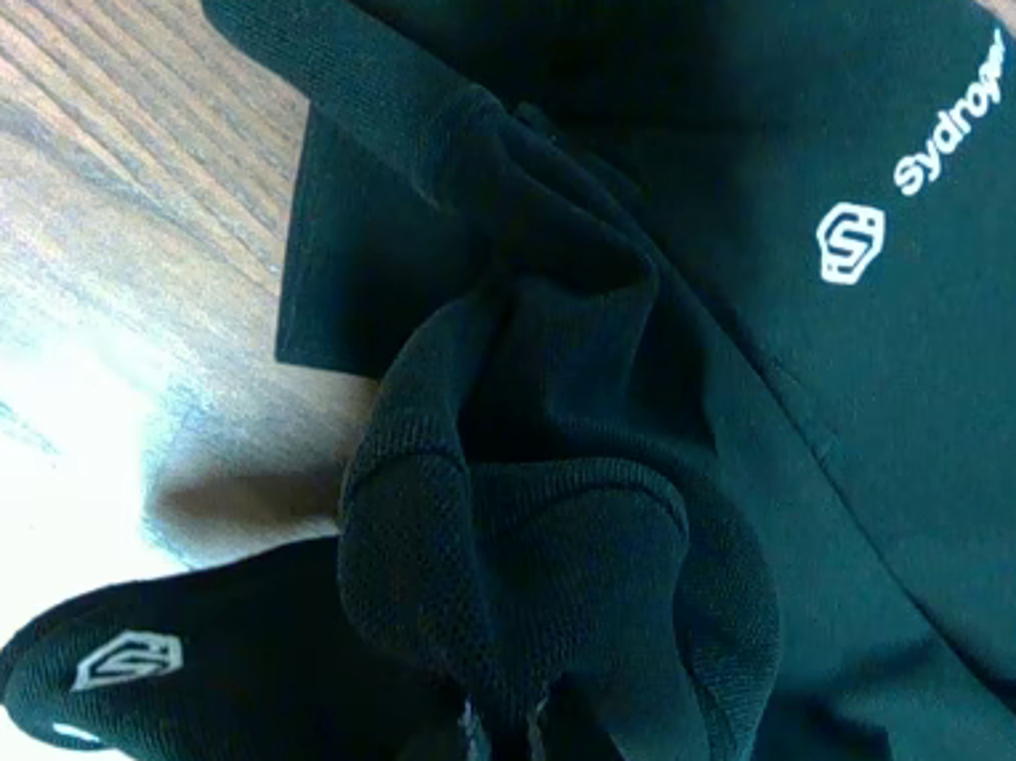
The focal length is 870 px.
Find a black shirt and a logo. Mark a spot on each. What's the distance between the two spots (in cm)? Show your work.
Black shirt: pixel (982, 456), depth ≈ 29.0 cm
Logo: pixel (855, 240), depth ≈ 26.7 cm
Gap across the image ≈ 8.6 cm
Depth gap = 29.0 − 26.7 = 2.3 cm
Straight-line distance = √(gap across the image² + depth gap²) = √(8.6² + 2.3²) = 8.9 cm
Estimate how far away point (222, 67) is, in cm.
23.2
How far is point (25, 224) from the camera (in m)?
0.220
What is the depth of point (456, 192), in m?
0.232
